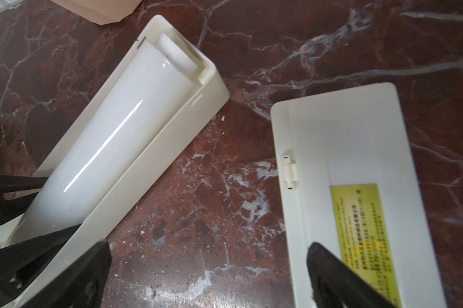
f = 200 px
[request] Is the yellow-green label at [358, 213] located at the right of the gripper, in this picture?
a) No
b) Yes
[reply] b) Yes
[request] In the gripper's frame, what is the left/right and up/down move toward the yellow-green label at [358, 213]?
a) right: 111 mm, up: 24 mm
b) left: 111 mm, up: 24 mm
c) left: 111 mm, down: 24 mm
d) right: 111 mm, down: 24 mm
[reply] d) right: 111 mm, down: 24 mm
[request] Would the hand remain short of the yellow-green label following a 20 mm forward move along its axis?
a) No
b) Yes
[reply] b) Yes
